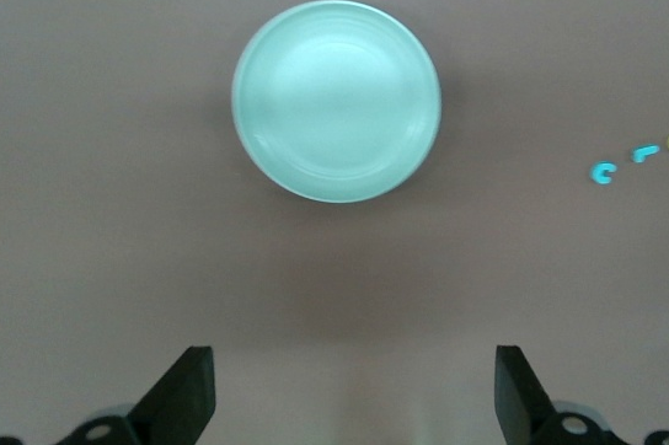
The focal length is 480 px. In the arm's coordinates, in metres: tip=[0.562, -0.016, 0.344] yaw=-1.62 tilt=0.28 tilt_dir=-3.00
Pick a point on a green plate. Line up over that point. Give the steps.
Green plate: at (336, 101)
Where the gripper would land: (355, 117)
Offset right in the image ≈ -0.019 m
Offset up in the image ≈ 0.017 m
Image right, in the arm's axes = (cos(yaw), sin(yaw)) = (cos(-1.62), sin(-1.62)) = (-0.049, -0.999)
Image up, in the arm's axes = (-sin(yaw), cos(yaw)) = (0.999, -0.049)
Move = offset right × image right + offset up × image up = -0.019 × (-0.049, -0.999) + 0.017 × (0.999, -0.049) = (0.018, 0.018) m
Target = tip + move = (0.562, -0.016) + (0.018, 0.018) = (0.580, 0.002) m
Distance to move = √(0.018² + 0.018²) = 0.025 m
Lined up to begin with (within 0.02 m)? 0.025 ≥ 0.02, so no
